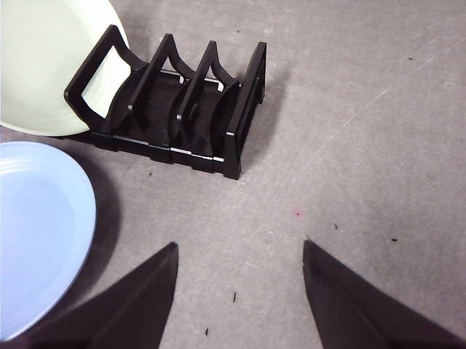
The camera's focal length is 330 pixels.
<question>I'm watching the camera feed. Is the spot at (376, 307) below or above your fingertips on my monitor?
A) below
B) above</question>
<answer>A</answer>
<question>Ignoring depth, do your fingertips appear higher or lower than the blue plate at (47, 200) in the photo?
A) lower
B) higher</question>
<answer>A</answer>
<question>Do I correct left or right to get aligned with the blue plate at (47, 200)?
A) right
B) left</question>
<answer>B</answer>
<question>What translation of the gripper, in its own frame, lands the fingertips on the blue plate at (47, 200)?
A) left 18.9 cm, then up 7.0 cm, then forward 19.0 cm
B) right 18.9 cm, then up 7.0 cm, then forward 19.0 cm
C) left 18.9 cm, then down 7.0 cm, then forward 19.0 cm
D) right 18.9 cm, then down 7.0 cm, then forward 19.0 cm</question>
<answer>C</answer>
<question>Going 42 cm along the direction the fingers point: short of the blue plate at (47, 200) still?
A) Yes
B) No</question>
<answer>B</answer>
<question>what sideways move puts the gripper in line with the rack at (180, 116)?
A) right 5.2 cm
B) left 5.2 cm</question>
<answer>B</answer>
